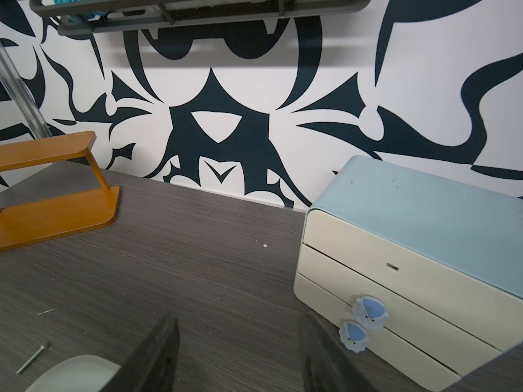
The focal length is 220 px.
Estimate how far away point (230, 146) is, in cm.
47.9
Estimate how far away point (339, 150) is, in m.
0.401
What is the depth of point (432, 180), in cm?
25.2
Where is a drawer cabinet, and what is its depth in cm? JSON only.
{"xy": [415, 253], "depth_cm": 18.0}
